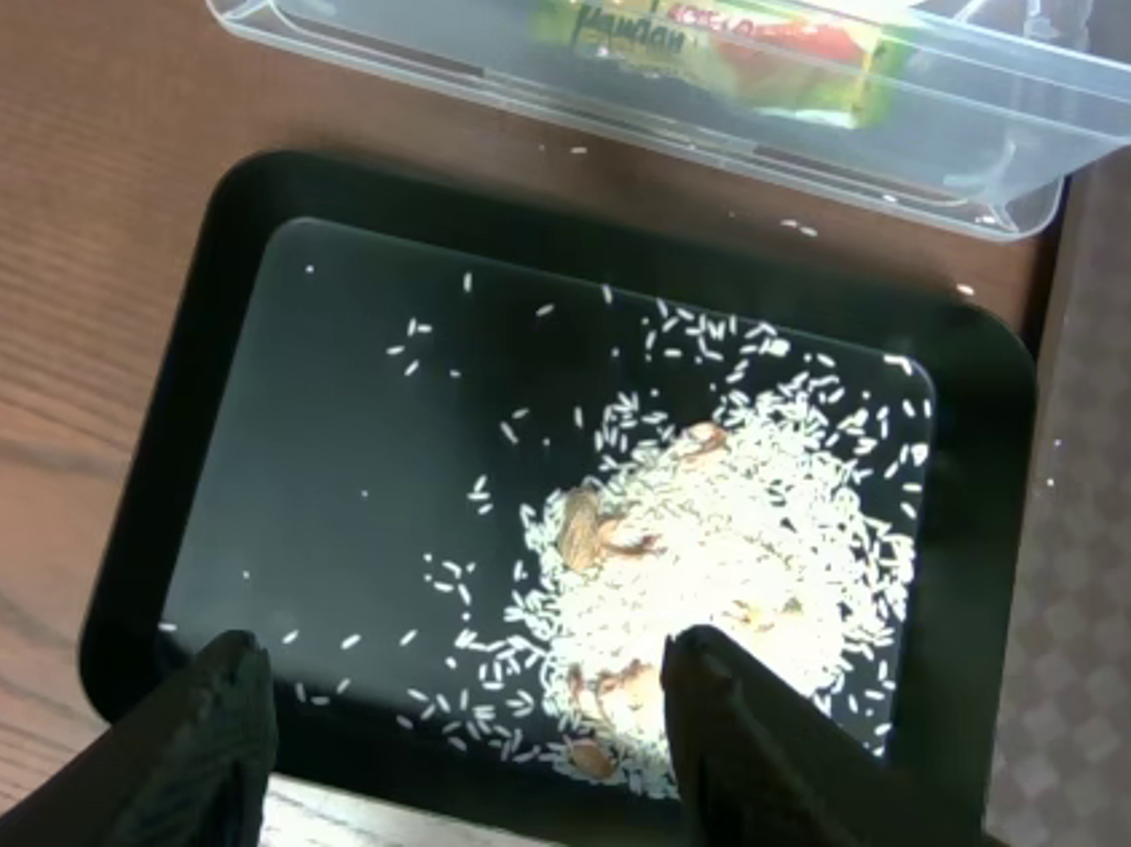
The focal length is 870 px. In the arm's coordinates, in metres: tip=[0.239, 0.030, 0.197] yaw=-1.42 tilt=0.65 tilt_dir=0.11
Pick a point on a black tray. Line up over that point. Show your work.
Black tray: pixel (288, 507)
Going straight down, the gripper lands at: (434, 580)
Gap right in the picture ≈ -0.051 m
Gap up in the picture ≈ 0.024 m
Picture right, in the arm's axes = (cos(yaw), sin(yaw)) = (cos(-1.42), sin(-1.42)) = (0.150, -0.989)
Picture up, in the arm's axes = (-sin(yaw), cos(yaw)) = (0.989, 0.150)
Move = gap right × picture right + gap up × picture up = -0.051 × (0.150, -0.989) + 0.024 × (0.989, 0.150) = (0.016, 0.054) m
Goal = tip + move = (0.239, 0.030) + (0.016, 0.054) = (0.255, 0.084) m
Length of the move = √(0.016² + 0.054²) = 0.056 m
Already lined up (within 0.02 m)? 0.056 ≥ 0.02, so no
